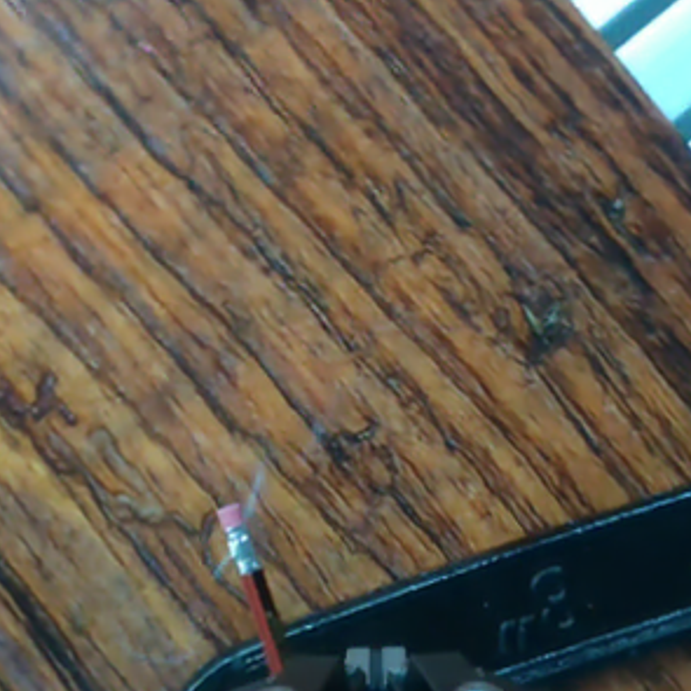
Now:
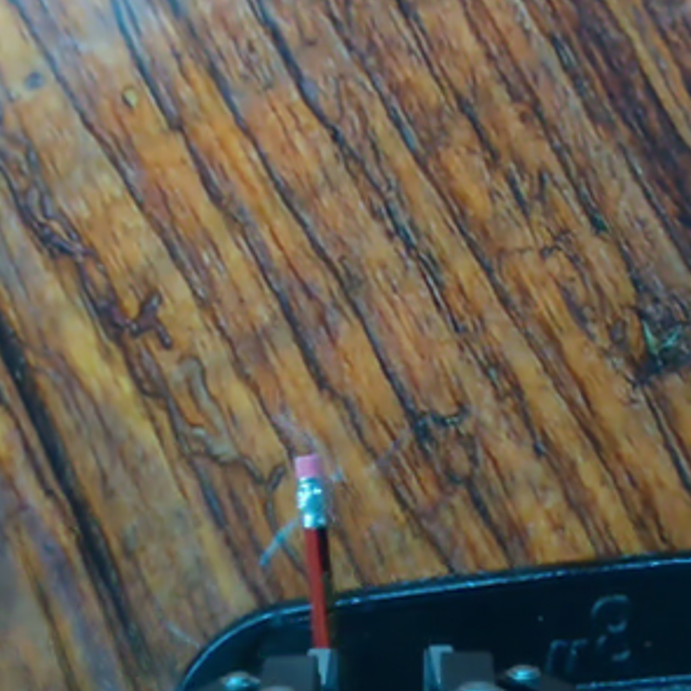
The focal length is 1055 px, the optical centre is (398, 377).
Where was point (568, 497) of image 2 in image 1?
[487, 484]
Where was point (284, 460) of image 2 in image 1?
[212, 507]
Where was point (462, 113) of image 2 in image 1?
[309, 140]
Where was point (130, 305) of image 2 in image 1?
[25, 390]
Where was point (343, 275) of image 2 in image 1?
[229, 318]
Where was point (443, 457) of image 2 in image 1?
[363, 472]
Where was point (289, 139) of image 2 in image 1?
[146, 197]
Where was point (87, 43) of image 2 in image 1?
out of view
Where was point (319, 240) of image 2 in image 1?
[198, 289]
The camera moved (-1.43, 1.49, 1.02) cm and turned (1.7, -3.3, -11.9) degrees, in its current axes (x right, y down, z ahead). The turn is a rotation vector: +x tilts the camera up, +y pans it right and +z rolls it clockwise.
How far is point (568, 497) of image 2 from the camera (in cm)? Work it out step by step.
Same point in image 1: (487, 484)
Lens distortion: small
Corrected for the turn = (487, 484) rotated by (-1.7, 3.3, 11.9) degrees = (521, 539)
Parallax in x = 521 − 568 = -47 px
Pixels from centre = 521 − 398 = 123 px
Depth = (focal length × move right − pixels from centre × move ahead) / parallax = (1055 × (-1.43) − 123 × 1.02) / (-47) = (-1508.65 − 125.46) / (-47) = -1634.11 / (-47) = 34.8 cm
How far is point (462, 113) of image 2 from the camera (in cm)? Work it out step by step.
Same point in image 1: (309, 140)
Lens distortion: small
Corrected for the turn = (309, 140) rotated by (-1.7, 3.3, 11.9) degrees = (417, 166)
Parallax in y = 166 − 113 = 53 px
Pixels from centre = 166 − 377 = -211 px
Depth = (focal length × move down − pixels from centre × move ahead) / parallax = (1055 × 1.49 − (-211) × 1.02) / 53 = (1571.95 − (-215.22)) / 53 = 1787.17 / 53 = 33.7 cm
